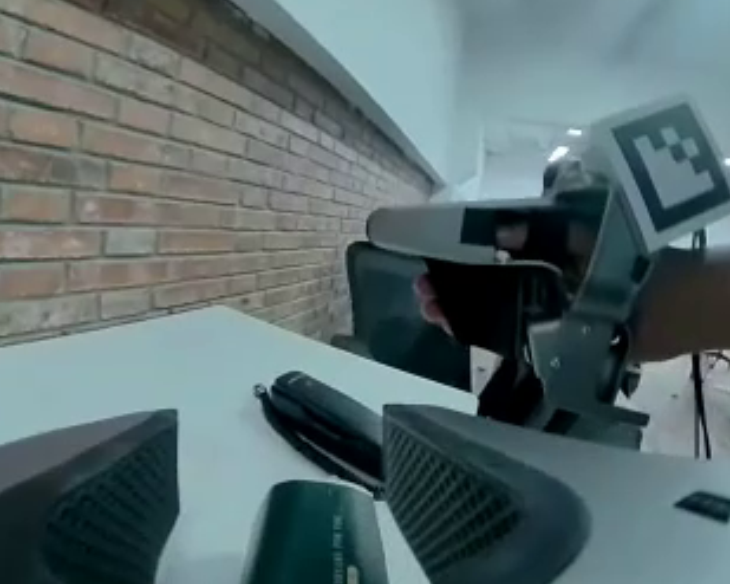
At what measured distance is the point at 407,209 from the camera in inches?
7.47

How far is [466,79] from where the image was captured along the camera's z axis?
9.116 ft

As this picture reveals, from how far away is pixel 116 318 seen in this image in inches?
21.79

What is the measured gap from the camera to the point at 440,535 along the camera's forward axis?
79 mm

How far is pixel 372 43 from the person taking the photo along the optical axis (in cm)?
97.4

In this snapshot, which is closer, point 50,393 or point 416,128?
point 50,393

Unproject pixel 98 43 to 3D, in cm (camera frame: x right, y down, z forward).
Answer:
(-39.7, -37.6, 36.2)

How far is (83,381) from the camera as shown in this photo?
1.230 feet

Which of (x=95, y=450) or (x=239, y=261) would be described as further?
(x=239, y=261)

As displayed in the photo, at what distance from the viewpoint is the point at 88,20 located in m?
0.330

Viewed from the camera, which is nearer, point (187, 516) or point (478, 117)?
point (187, 516)

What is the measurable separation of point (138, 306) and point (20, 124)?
38.8 centimetres

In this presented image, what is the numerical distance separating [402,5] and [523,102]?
1952 millimetres

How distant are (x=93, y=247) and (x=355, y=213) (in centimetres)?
117.5

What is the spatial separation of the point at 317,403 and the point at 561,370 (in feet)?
0.963

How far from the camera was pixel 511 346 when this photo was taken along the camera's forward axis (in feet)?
0.707

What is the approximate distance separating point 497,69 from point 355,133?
7.177 feet

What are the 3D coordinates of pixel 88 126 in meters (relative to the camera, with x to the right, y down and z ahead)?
(-0.416, -0.247, 0.400)

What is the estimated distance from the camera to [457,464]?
0.242ft

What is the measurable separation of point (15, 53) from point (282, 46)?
2.209ft

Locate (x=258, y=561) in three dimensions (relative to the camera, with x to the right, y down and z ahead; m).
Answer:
(-0.051, 0.152, 0.172)

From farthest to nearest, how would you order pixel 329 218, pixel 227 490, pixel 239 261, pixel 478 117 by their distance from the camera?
pixel 478 117 → pixel 329 218 → pixel 239 261 → pixel 227 490

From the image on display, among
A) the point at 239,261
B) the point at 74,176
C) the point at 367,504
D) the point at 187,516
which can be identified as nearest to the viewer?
the point at 367,504
